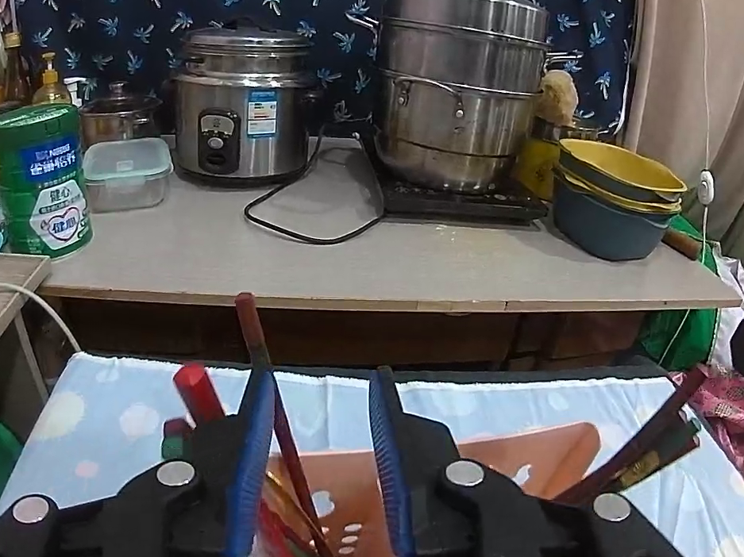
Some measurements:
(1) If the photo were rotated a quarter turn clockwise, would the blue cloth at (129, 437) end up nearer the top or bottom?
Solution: top
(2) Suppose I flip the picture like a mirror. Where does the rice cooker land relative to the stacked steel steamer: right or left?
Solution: right
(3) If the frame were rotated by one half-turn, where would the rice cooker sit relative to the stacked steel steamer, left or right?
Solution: right
